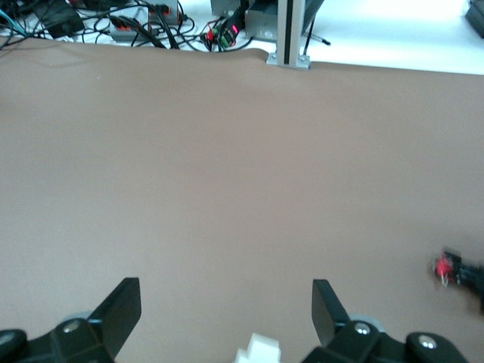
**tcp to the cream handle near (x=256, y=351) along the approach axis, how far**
The cream handle near (x=256, y=351): 8.4 cm.

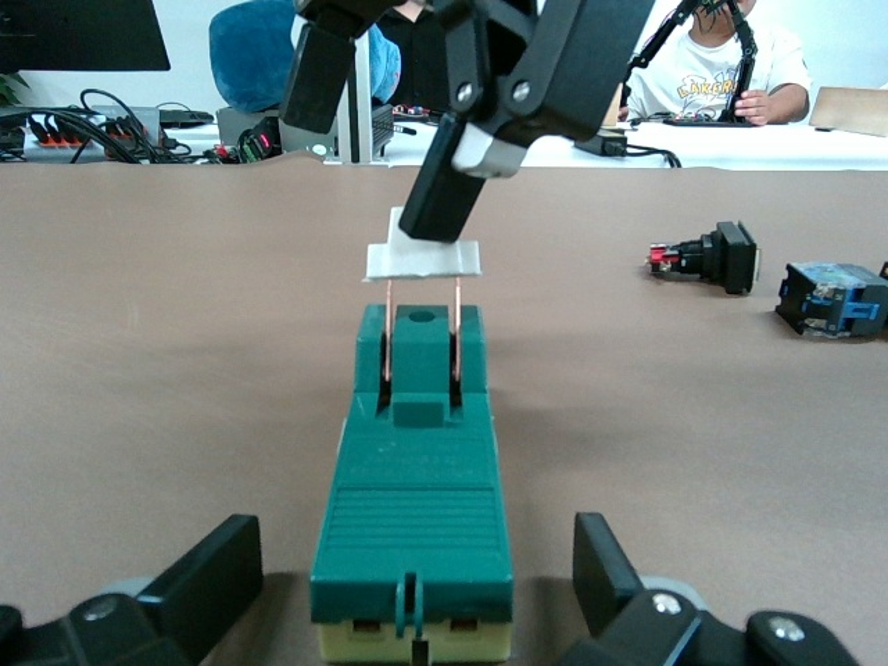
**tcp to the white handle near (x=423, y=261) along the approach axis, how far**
The white handle near (x=423, y=261): 2.9 cm.

